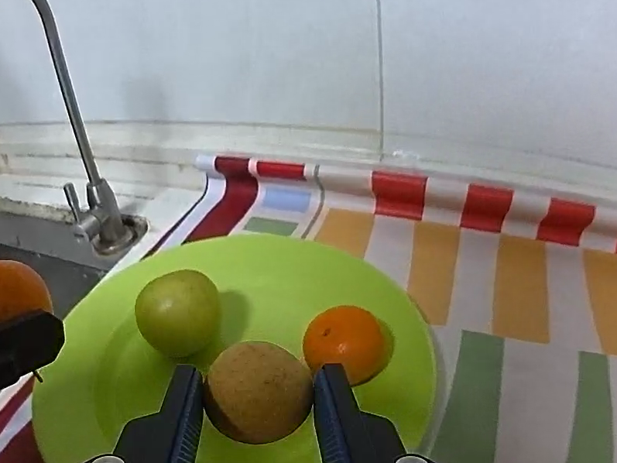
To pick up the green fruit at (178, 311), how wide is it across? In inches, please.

About 2 in.

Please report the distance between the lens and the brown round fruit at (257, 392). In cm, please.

About 11 cm.

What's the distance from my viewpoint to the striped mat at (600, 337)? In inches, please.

About 10 in.

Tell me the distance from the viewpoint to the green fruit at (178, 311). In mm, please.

About 253 mm.

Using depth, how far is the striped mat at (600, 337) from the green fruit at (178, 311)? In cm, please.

About 26 cm.

